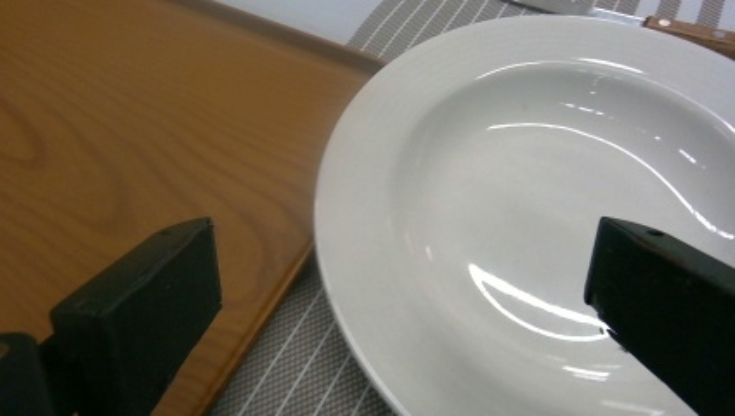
> I'd like the distance from the camera to the spot at pixel (97, 104). I need it in inches. Just the number.
9.0
> Let me know the depth of the spot at pixel (657, 302). I need it in inches. Just the number.
2.9
> Which is the closer of the two, the spot at pixel (208, 283) or the spot at pixel (437, 66)?
spot at pixel (208, 283)
